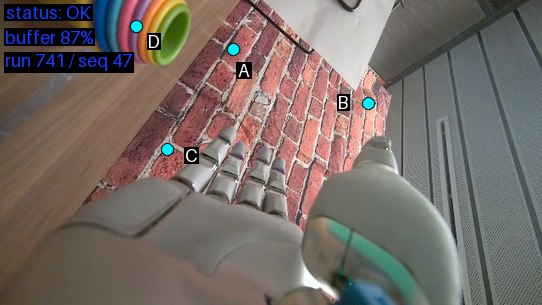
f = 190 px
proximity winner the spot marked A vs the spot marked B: the spot marked A
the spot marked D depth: 0.133 m
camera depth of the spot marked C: 0.454 m
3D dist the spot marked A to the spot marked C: 0.369 m
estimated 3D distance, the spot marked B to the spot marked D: 0.965 m
